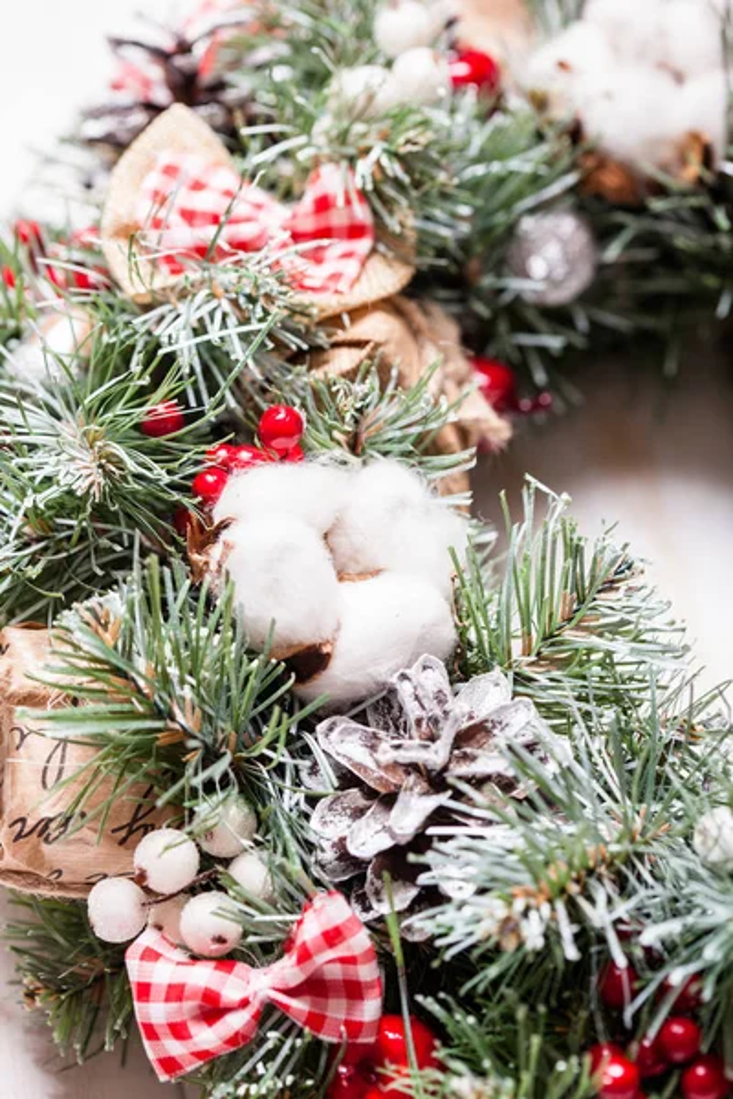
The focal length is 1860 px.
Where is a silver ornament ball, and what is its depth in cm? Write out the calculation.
Location: (554, 257)
Opposite edges: (552, 304), (554, 211)
Size in the image = √((554 − 552)² + (304 − 211)²) = 93 px
Actual size ≈ 2.9 cm
Distance from the camera = focal length × actual size / size in the image = 1860 × 2.9 / 93 = 58.0 cm
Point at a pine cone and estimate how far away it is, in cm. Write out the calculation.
Location: (415, 777)
Opposite edges: (334, 880), (495, 671)
Size in the image = √((495 − 334)² + (880 − 671)²) = 264 px
Actual size ≈ 5.9 cm
Distance from the camera = focal length × actual size / size in the image = 1860 × 5.9 / 264 = 41.6 cm
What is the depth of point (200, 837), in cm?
42.3
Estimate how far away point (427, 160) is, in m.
0.521
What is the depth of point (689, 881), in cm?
39.9
